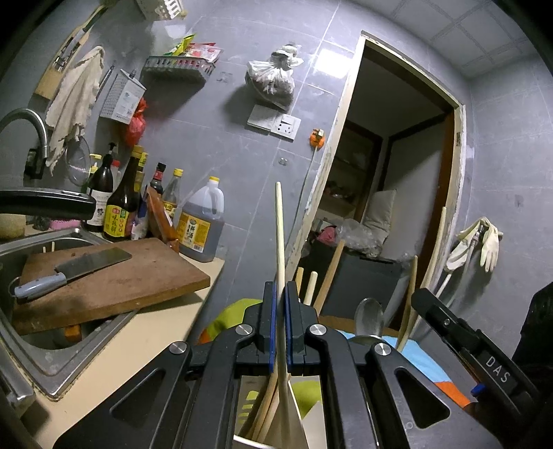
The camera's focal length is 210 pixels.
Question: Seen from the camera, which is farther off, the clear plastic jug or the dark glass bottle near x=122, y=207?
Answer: clear plastic jug

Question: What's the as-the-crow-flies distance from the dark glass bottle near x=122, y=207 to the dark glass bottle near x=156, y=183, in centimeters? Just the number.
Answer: 18.0

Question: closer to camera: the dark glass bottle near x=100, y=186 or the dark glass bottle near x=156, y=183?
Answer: dark glass bottle near x=100, y=186

